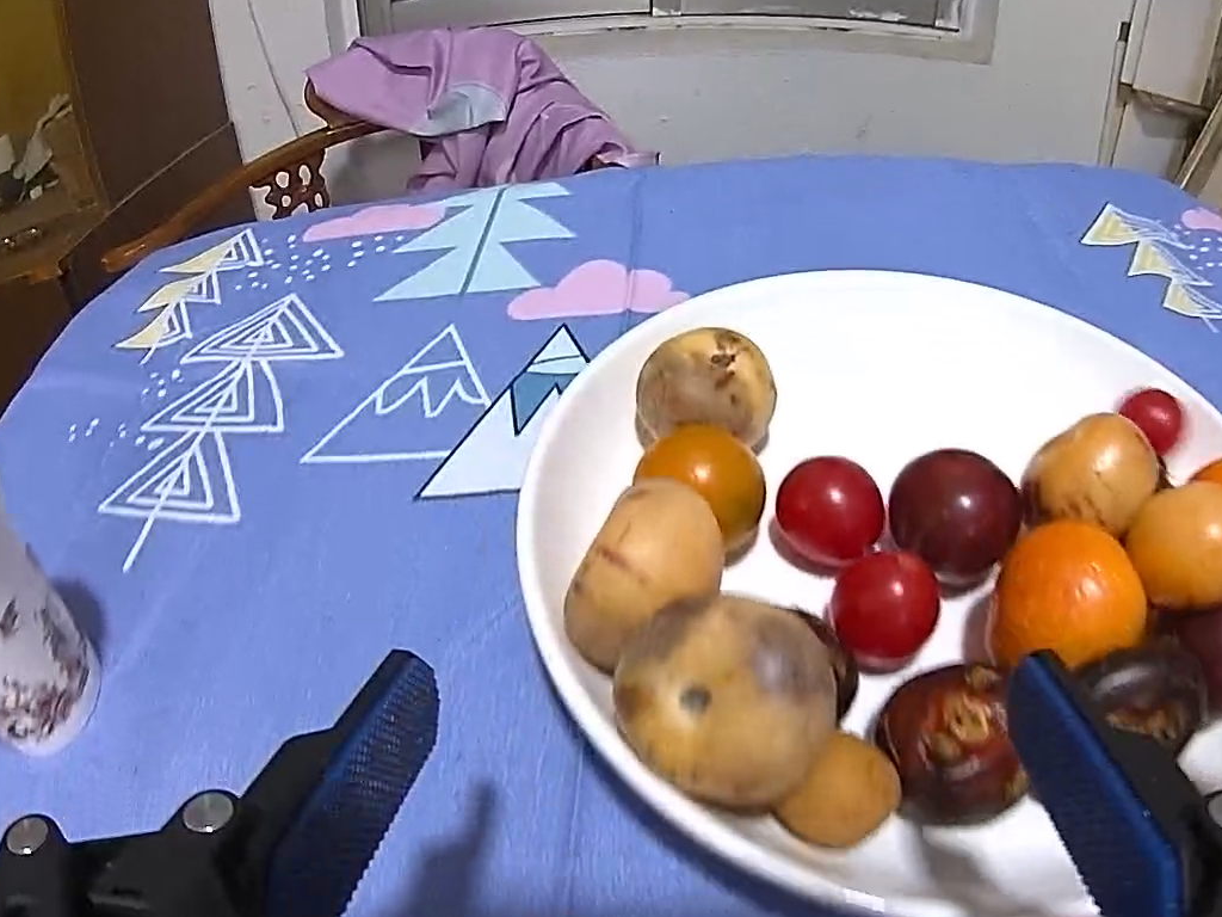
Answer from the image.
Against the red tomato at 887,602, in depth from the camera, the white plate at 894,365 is farther.
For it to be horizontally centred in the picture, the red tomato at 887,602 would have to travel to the left.
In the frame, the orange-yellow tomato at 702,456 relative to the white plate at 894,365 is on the left.
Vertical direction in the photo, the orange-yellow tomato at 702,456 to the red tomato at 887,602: down.
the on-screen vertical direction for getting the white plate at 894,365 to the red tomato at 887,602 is down
